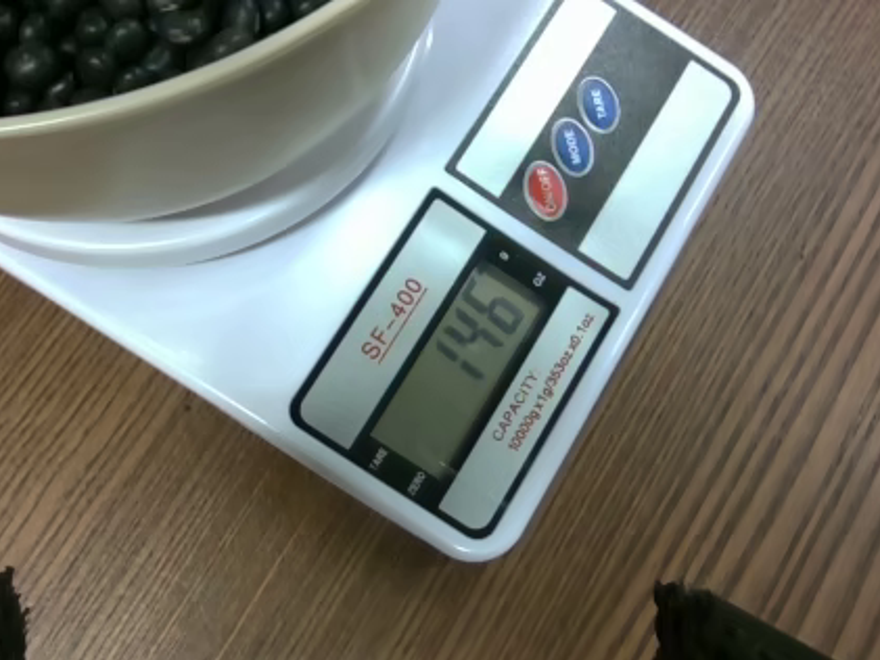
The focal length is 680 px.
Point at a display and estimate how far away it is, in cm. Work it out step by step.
Position in the image: (490, 320)
Opposite edges: (410, 457), (515, 282)
Span in pixels = sqrt((515 - 410)^2 + (457 - 282)^2) = 204 px
Physical span: about 5.1 cm
Depth = focal length * physical span / span in pixels = 680 * 5.1 / 204 = 17.0 cm
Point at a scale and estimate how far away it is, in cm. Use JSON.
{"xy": [410, 326], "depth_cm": 16.3}
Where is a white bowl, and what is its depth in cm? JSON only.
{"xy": [141, 155], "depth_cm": 9.6}
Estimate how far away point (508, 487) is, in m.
0.160
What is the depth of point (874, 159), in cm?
19.6
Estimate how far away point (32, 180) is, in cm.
9.7
